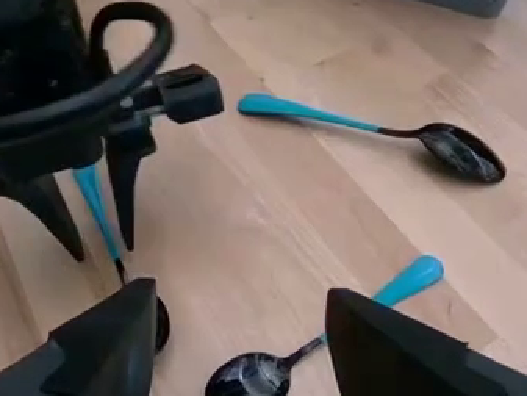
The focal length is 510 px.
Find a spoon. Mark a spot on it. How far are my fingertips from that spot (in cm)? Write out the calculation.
Where the fingertips would meet: pixel (248, 294), depth ≈ 10.9 cm
Spoon: pixel (462, 151), depth ≈ 35.6 cm
Ahead = object depth - fingertip depth = 35.6 - 10.9 = 24.7 cm
Right of the fingertips ≈ 17.4 cm
Down from the fingertips ≈ -5.9 cm
Distance = √(ahead² + right² + down²) = √(24.7² + 17.4² + (-5.9)²) = 30.8 cm
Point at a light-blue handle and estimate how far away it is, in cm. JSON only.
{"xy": [255, 104], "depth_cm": 39.8}
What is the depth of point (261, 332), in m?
0.30
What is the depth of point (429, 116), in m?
0.39
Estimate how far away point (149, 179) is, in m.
0.37
